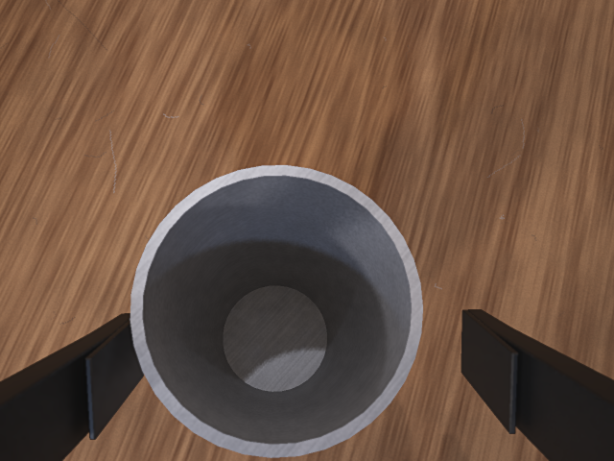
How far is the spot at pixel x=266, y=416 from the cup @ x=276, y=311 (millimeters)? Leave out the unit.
79
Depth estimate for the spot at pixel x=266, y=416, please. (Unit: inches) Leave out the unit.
6.8
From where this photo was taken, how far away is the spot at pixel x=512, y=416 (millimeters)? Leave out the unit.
120
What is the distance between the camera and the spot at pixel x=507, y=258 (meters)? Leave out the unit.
0.266
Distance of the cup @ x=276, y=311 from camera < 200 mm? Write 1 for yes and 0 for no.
0
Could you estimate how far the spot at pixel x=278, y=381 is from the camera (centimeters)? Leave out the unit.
24.0
